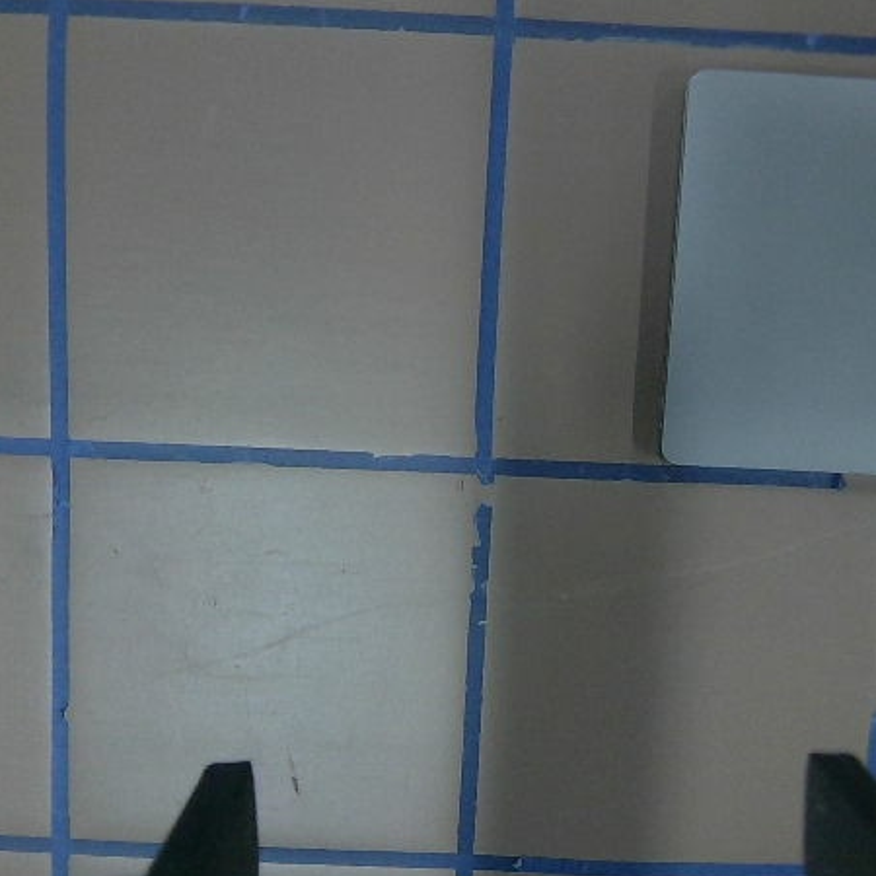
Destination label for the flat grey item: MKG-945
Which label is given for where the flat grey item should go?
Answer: MKG-945
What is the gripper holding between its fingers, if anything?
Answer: Nothing
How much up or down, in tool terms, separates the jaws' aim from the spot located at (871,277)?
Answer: up: 12 cm
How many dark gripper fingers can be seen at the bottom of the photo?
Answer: Two
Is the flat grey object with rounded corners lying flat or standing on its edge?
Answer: It is lying flat.
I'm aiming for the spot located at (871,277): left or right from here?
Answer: right
